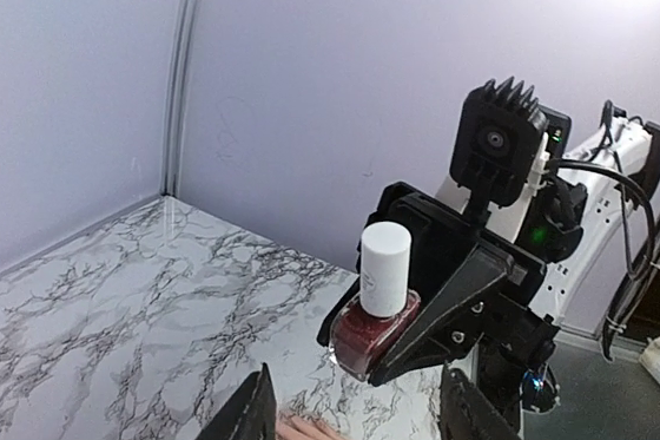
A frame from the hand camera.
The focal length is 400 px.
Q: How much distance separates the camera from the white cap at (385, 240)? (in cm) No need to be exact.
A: around 12 cm
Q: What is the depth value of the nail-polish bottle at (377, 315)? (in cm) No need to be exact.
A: around 14 cm
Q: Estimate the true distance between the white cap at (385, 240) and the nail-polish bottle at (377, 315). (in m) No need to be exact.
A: around 0.03 m
